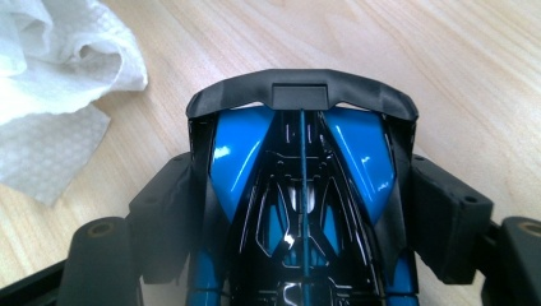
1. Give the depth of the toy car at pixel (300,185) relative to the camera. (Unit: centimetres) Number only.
6.9
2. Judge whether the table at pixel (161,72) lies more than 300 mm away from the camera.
No
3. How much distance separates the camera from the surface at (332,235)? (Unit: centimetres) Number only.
6.4
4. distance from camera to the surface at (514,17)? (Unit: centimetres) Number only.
13.7
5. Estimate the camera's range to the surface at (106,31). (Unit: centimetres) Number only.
12.2
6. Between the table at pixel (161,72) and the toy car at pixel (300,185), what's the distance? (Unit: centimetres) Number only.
9.5
